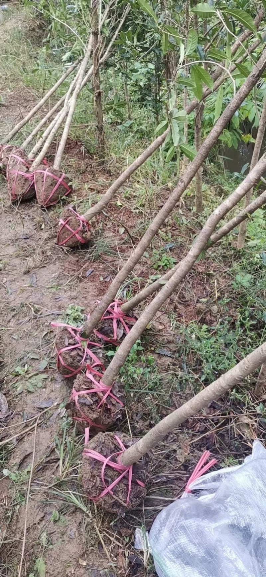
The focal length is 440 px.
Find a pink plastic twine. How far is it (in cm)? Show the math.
Position in the image: (113, 466)
Edge pixels: (87, 428), (128, 502)
Size in the image = sqrt((128 - 87)^2 + (502 - 428)^2) = 85 px
Physical size: about 33.7 cm
Distance from the camera = focal length * physical size / size in the image = 440 * 33.7 / 85 = 174.4 cm
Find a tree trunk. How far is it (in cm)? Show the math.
Position in the image: (148, 149)
Edge pixels: (84, 219), (257, 40)
Size in the image = sqrt((257 - 84)^2 + (219 - 40)^2) = 249 px
Physical size: about 145.3 cm
Distance from the camera = focal length * physical size / size in the image = 440 * 145.3 / 249 = 256.8 cm
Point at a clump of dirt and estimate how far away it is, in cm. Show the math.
Position in the image: (111, 474)
Edge pixels: (98, 433), (126, 509)
Size in the image = sqrt((126 - 98)^2 + (509 - 433)^2) = 81 px
Physical size: about 32.3 cm
Distance from the camera = focal length * physical size / size in the image = 440 * 32.3 / 81 = 175.5 cm
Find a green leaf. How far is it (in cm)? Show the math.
Position in the image: (218, 103)
Edge pixels: (215, 122), (221, 84)
Size in the image = sqrt((221 - 215)^2 + (122 - 84)^2) = 38 px
Physical size: about 14.5 cm
Distance from the camera = focal length * physical size / size in the image = 440 * 14.5 / 38 = 167.9 cm
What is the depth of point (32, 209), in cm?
349.0
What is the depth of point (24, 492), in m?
1.907
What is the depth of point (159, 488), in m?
1.890
